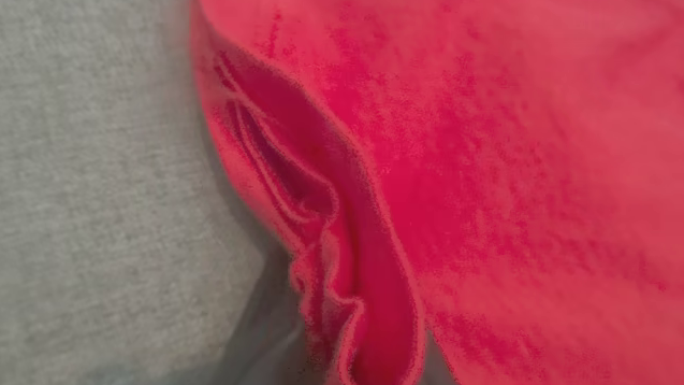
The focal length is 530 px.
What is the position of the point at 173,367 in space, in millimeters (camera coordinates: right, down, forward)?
(-27, 28, 83)

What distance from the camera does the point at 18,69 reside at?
10.0cm

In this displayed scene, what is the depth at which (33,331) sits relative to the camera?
7.9 centimetres

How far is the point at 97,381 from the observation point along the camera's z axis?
79mm

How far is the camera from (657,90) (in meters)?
0.151

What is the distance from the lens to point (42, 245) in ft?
0.281

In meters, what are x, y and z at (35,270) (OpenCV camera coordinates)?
(-0.049, 0.013, 0.083)

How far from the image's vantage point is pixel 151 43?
0.112 metres

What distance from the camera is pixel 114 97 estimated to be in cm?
10.3

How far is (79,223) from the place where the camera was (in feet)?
0.292

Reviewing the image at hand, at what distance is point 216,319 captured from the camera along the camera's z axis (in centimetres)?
8.8

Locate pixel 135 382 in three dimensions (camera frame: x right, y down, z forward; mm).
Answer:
(-32, 29, 80)
